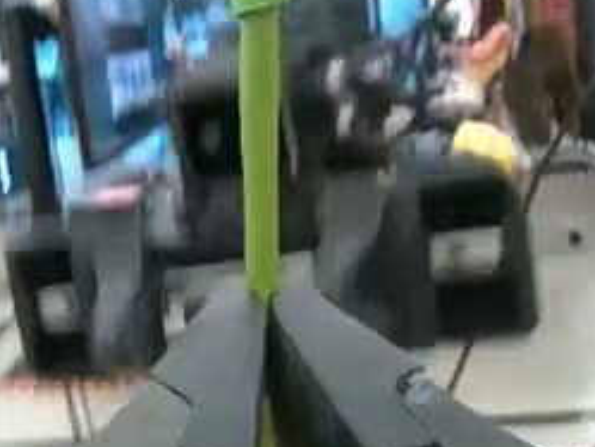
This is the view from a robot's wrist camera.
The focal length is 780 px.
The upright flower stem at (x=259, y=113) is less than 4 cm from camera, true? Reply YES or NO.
NO
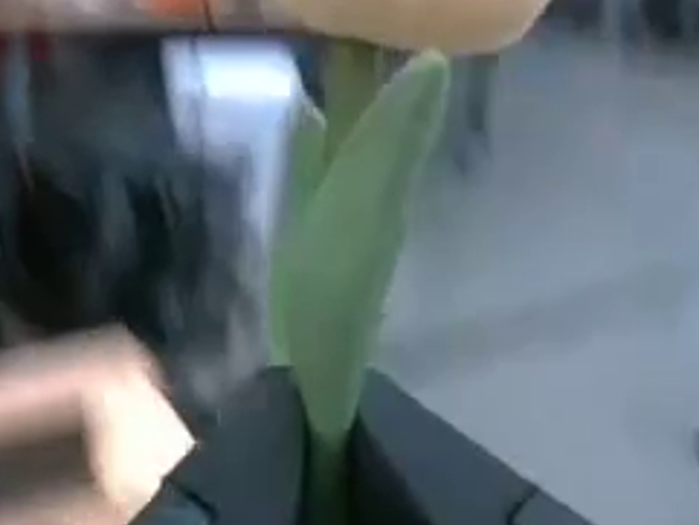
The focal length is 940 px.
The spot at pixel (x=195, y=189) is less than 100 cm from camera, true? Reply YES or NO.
NO
